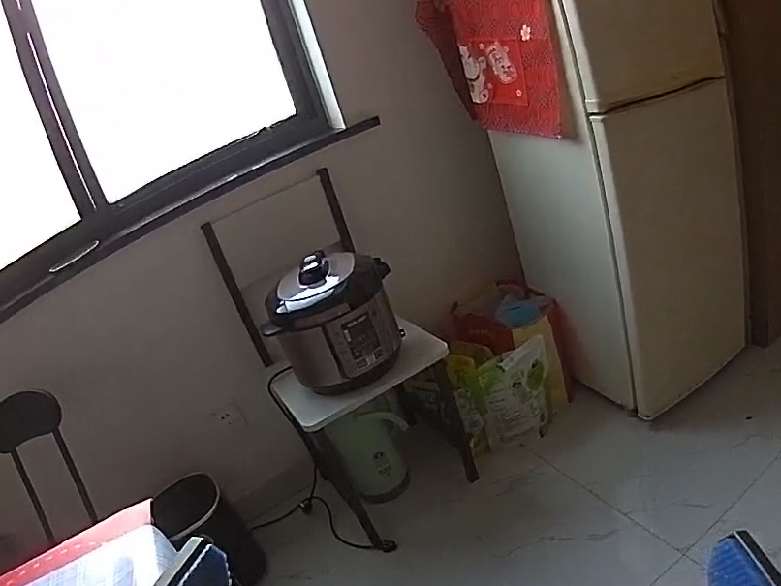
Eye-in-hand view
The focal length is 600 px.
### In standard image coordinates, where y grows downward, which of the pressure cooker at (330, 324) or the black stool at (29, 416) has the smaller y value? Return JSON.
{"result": "the pressure cooker"}

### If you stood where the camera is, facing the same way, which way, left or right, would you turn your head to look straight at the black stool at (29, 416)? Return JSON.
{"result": "left"}

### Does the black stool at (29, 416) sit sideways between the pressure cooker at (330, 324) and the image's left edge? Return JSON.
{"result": "yes"}

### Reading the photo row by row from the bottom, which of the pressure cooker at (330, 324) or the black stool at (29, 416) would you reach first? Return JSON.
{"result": "the black stool"}

